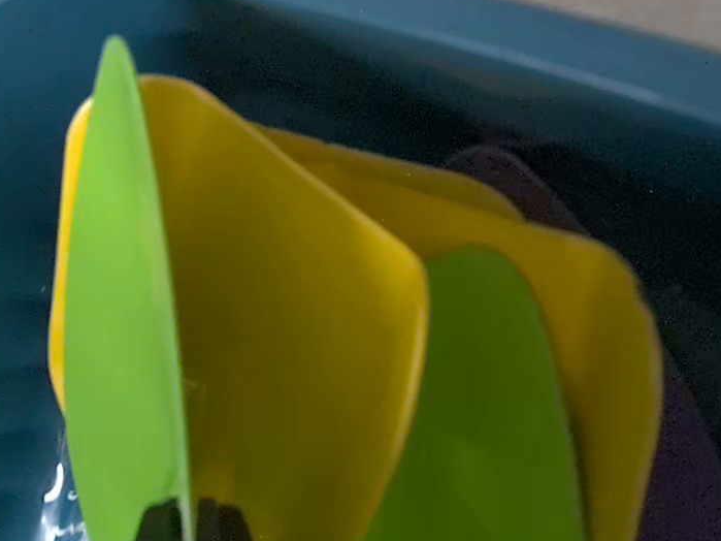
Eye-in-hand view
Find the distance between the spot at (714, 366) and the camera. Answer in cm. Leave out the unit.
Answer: 12.5
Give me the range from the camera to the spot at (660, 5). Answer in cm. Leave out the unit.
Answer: 13.1
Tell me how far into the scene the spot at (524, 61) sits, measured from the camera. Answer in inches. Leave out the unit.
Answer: 2.8
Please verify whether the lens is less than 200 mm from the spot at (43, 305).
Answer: yes
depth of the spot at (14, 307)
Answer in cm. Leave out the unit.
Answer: 13.8
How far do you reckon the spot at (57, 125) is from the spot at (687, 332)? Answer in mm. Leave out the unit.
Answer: 110
